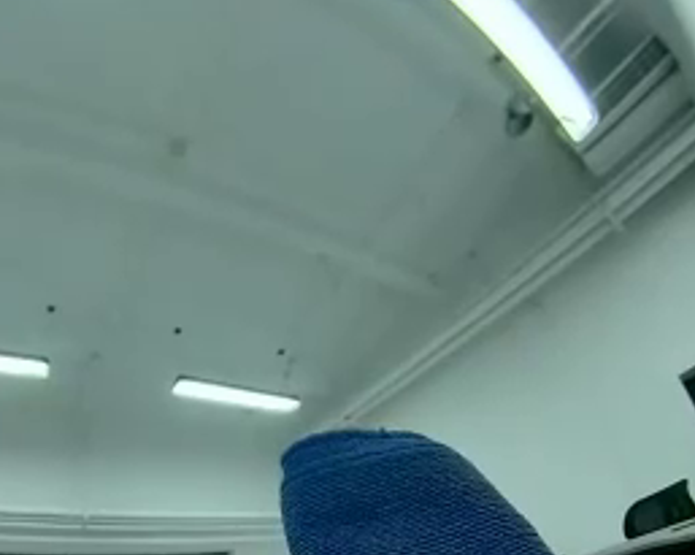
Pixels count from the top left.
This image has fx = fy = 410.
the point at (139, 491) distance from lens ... 3.1 metres.
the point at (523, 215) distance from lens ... 3.4 metres.
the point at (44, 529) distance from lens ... 2.3 metres.
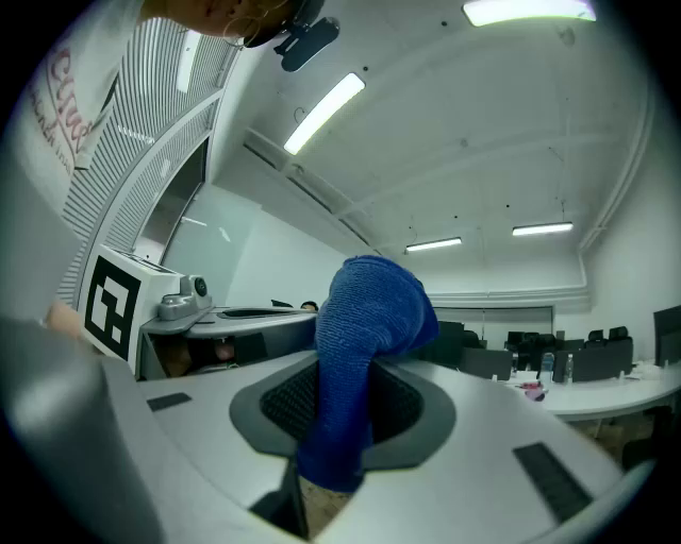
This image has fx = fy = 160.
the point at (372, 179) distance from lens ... 2.6 metres.
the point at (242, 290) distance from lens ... 2.1 metres.
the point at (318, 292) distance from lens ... 3.0 metres.
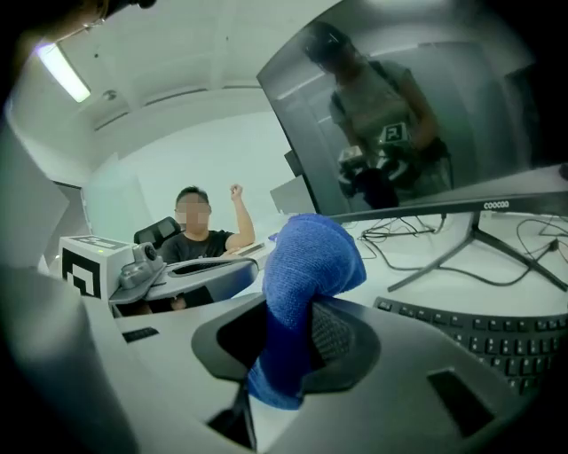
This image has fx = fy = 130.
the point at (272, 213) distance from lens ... 2.1 metres.
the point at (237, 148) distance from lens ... 1.8 metres.
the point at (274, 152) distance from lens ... 2.1 metres.
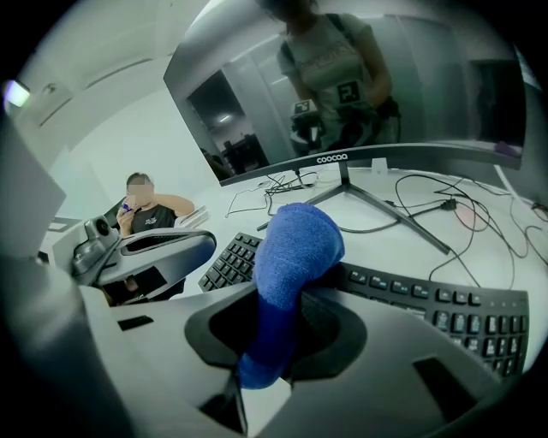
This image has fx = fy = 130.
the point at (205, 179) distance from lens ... 1.7 metres.
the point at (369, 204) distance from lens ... 0.2 metres.
